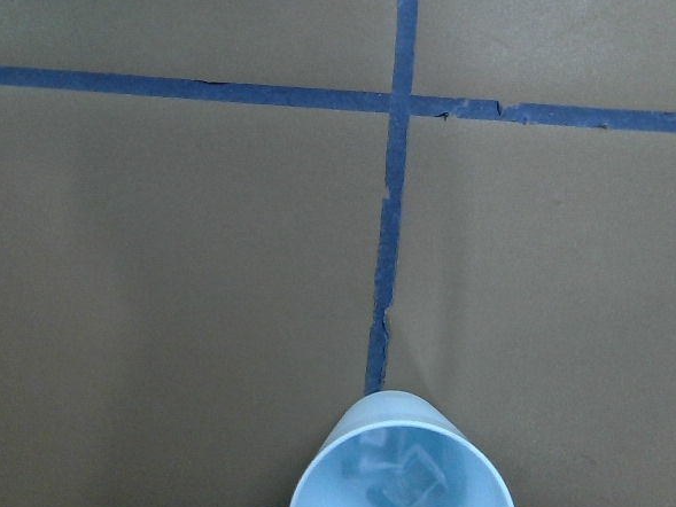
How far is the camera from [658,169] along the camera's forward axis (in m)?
0.25

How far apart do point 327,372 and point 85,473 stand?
13.4 cm

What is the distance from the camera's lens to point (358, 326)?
262 millimetres

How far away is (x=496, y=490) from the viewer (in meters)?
0.18

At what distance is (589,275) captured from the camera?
25.4cm

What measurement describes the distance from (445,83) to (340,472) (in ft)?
0.63

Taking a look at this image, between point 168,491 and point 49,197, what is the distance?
160mm

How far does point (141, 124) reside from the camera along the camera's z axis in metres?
0.27

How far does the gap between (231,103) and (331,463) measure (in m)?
0.18

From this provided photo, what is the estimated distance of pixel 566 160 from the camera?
25.5cm

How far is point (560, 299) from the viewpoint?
255 millimetres

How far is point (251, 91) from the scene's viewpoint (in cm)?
26.6

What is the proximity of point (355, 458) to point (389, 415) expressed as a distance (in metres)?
0.07

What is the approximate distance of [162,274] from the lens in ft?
0.88

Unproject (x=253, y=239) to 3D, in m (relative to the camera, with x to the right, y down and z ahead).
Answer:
(-0.042, -0.007, 0.266)

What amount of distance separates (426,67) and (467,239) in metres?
0.09

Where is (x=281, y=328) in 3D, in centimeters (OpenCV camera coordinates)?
(-2.8, 3.7, 26.5)

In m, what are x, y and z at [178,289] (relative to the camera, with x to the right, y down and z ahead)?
(-0.080, 0.018, 0.269)
